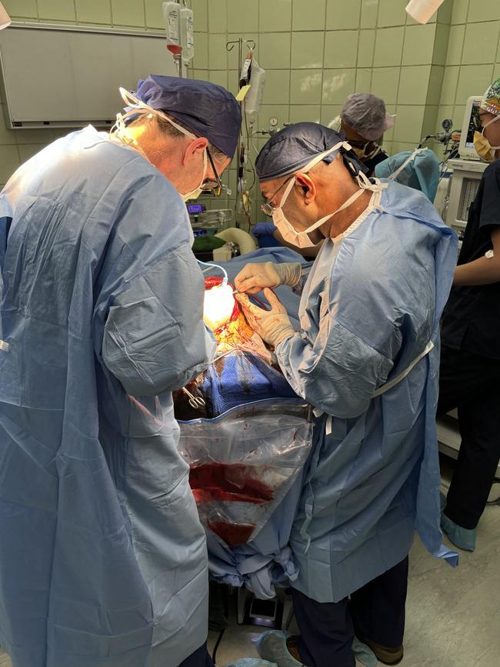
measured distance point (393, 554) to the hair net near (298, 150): 1.0 m.
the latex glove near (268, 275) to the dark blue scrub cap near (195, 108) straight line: 0.5 m.
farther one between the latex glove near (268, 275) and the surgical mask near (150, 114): The latex glove.
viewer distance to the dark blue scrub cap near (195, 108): 1.5 m.
